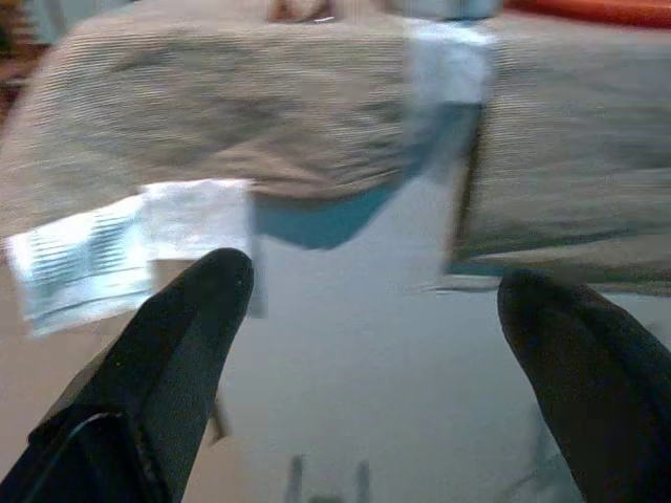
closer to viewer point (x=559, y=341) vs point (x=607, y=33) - point (x=559, y=341)
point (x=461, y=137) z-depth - 10.4 in
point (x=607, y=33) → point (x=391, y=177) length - 5.5 in
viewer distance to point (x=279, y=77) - 9.1 in
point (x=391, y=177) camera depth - 11.0 in
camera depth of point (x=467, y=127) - 10.1 in
